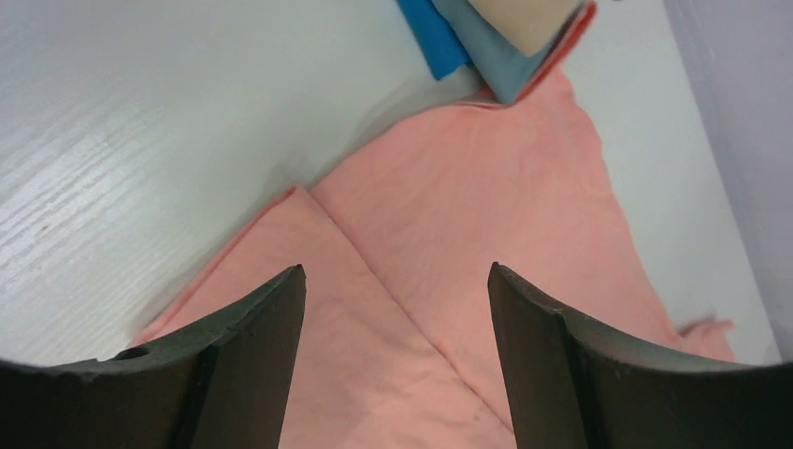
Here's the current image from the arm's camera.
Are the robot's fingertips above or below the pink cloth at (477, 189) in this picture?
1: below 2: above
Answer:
1: below
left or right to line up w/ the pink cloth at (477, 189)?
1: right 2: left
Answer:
1: right
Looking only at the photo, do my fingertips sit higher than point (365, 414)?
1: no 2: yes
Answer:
2: yes
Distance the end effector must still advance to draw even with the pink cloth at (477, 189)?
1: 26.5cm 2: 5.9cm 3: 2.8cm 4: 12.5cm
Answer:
4: 12.5cm
